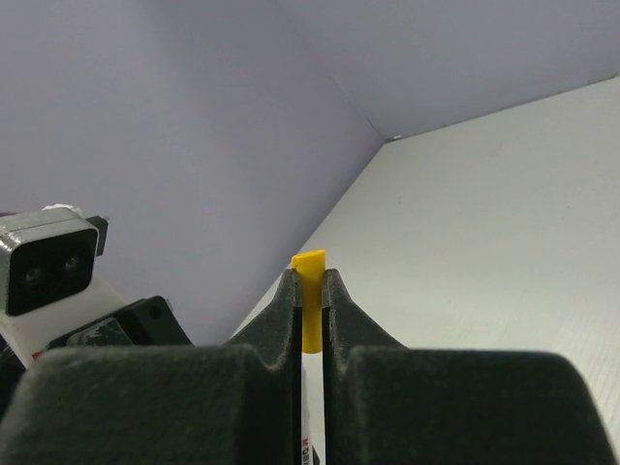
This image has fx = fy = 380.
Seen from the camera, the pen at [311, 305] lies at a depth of 12 cm.
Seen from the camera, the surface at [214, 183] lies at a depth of 80 cm.
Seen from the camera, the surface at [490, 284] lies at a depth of 41 cm.
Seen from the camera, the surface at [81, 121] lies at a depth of 68 cm.
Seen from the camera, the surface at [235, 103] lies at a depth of 81 cm.
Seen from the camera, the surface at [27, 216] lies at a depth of 18 cm.
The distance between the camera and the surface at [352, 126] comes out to 95 cm.
